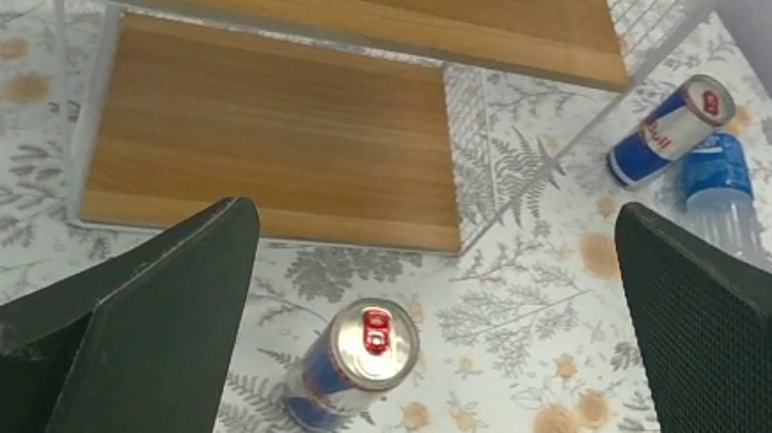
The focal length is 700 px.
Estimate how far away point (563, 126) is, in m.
0.72
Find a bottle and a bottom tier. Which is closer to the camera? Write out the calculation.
Bottle: pixel (717, 176), depth ~ 68.2 cm
Bottom tier: pixel (334, 137), depth ~ 59.0 cm
Depths: 59.0 < 68.2
Closer to the camera: bottom tier
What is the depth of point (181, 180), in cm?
51.9
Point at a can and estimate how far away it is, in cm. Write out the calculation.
Pixel: (366, 354)
Endpoints: (320, 335), (380, 395)
Size in the image = sqrt((380 - 320)**2 + (395 - 335)**2) = 85 px
True size ~ 4.6 cm
Depth = focal length * true size / size in the image = 700 * 4.6 / 85 = 37.9 cm
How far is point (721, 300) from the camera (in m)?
0.09
